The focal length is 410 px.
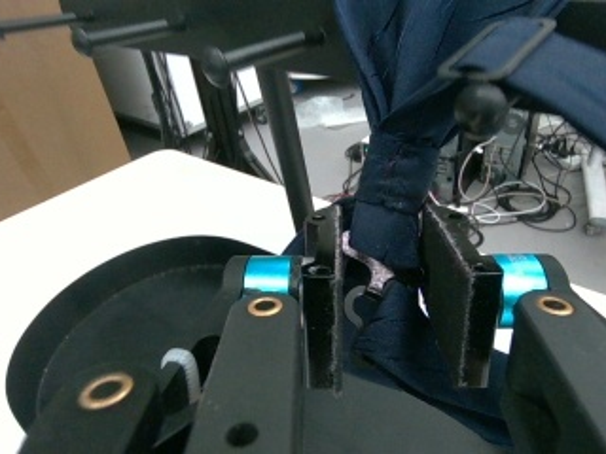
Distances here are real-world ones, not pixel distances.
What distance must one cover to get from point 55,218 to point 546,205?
1492 millimetres

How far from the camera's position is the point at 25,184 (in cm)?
159.0

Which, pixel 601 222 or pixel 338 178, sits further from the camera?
pixel 338 178

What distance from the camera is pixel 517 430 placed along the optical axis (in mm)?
65

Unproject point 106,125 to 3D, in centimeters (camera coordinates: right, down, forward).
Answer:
(-79.4, -41.4, 174.9)

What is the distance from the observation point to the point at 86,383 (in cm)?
5.5

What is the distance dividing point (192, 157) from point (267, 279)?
48.3cm

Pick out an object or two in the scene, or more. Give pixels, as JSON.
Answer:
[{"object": "round black knob", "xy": [483, 104]}]

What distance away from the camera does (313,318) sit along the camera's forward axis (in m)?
0.080

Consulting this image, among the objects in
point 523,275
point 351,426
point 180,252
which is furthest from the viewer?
point 180,252

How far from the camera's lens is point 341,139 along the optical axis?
212.4cm

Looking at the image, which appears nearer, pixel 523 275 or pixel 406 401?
pixel 523 275

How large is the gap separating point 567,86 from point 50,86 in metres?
1.833

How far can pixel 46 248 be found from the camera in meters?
0.390

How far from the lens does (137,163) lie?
536 millimetres

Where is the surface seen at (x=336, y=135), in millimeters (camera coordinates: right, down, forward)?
(179, -487, 2175)

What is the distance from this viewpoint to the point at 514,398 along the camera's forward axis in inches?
2.63
